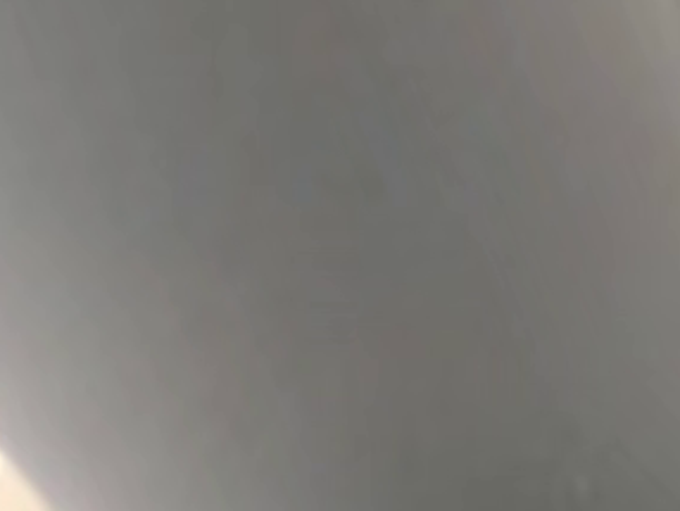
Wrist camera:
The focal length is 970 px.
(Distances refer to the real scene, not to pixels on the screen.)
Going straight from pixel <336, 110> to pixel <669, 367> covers 0.026 m.
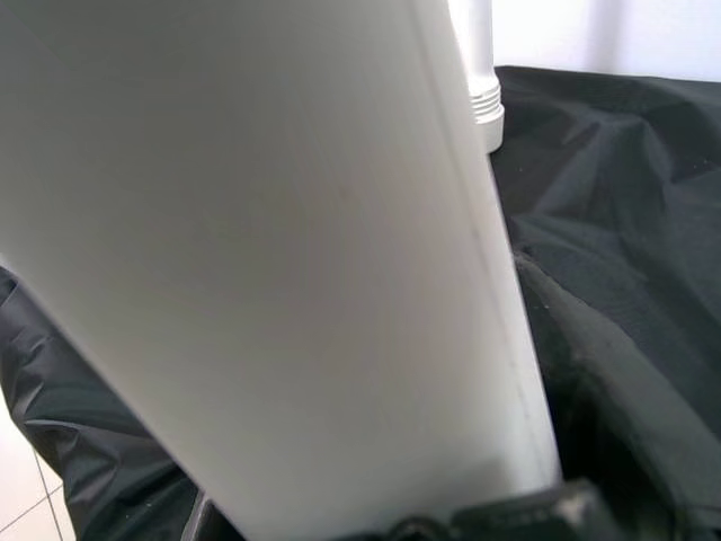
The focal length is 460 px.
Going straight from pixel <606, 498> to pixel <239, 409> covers 0.052 m.
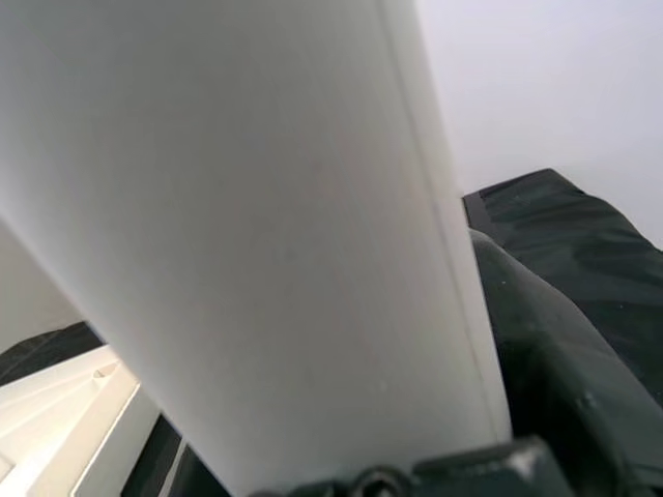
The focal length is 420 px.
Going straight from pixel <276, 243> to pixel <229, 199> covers 0.008 m.
